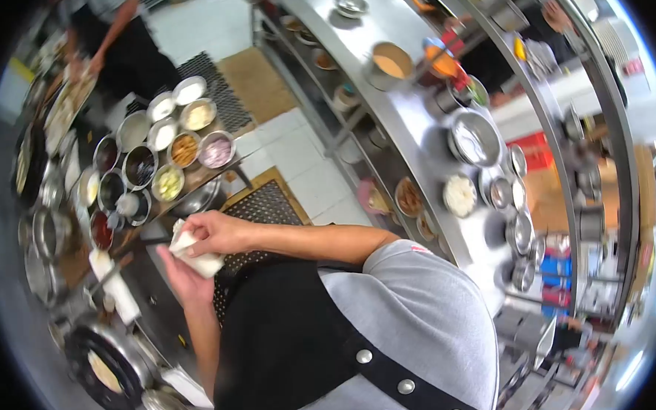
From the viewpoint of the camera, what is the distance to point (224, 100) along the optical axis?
57.57 inches

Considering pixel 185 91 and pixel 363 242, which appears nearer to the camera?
pixel 363 242

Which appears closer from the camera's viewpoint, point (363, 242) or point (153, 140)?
point (363, 242)

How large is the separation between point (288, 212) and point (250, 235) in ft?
3.858

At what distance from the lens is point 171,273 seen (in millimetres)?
336

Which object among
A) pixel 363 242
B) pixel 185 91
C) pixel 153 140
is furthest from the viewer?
pixel 185 91

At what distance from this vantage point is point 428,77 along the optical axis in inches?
33.34

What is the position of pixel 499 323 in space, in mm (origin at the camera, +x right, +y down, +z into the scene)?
(1721, 1197, 1576)

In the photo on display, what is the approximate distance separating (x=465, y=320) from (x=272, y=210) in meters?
1.458

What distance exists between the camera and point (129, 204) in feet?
1.618

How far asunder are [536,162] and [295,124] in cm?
256.3

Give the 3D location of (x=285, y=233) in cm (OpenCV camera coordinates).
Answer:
(-7.3, 4.9, 38.5)

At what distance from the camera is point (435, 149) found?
0.819m

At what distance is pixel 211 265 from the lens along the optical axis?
37.7 cm

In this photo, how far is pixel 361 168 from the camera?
1.464 metres

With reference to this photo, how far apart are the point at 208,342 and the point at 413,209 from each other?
1065 mm

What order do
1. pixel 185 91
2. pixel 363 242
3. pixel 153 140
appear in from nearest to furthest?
pixel 363 242 → pixel 153 140 → pixel 185 91

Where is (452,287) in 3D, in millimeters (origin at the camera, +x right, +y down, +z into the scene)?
(131, 87, 204)

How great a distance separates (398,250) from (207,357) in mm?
442

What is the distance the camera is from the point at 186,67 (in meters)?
1.408

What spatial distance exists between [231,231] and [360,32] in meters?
0.937

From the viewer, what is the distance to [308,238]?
0.392 m
